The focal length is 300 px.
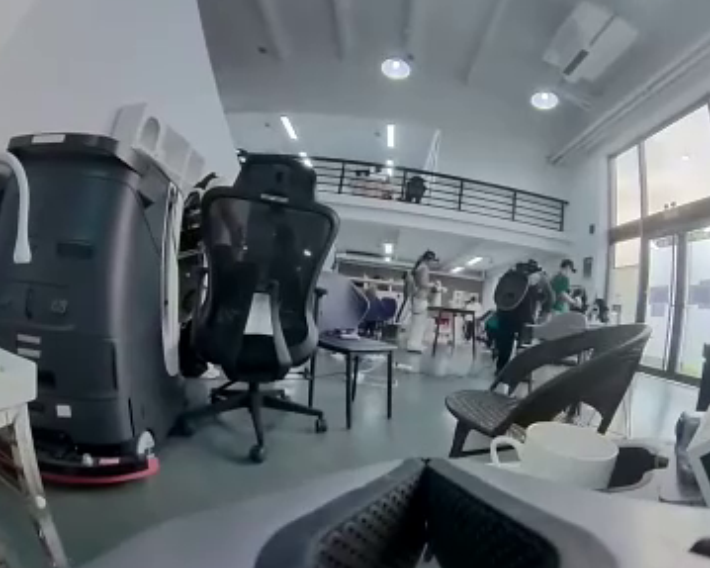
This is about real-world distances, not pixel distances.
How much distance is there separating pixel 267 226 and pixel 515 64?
6423 millimetres

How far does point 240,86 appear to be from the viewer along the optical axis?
242.83 inches

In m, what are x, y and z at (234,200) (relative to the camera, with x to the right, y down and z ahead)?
(-0.435, -0.298, 1.069)

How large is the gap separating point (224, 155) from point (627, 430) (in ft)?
15.366

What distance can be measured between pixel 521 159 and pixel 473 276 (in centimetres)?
293.9

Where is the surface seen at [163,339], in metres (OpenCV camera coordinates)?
(-0.733, 0.192, 1.073)

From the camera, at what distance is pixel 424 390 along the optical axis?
2164mm

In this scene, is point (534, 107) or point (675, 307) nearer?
point (675, 307)

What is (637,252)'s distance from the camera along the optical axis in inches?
149.62

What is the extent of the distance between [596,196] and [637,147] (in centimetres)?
128.9

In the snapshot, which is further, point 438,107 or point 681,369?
point 438,107

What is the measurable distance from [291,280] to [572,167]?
7.388 m

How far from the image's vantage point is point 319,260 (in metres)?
1.209

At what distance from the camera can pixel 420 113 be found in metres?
6.009

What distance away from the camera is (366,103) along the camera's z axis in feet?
20.042

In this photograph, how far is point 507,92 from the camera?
5.419 m

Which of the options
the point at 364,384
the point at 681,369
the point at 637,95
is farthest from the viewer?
the point at 637,95

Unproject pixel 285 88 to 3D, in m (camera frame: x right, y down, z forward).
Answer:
(-1.643, -4.279, 6.164)

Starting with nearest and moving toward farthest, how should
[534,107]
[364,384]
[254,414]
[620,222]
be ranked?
[254,414], [364,384], [620,222], [534,107]

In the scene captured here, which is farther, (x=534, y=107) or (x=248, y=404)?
(x=534, y=107)

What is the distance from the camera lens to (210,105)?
2992 mm

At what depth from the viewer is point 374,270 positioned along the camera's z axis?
6.816 m

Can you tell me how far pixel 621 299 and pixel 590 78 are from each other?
4.083 m
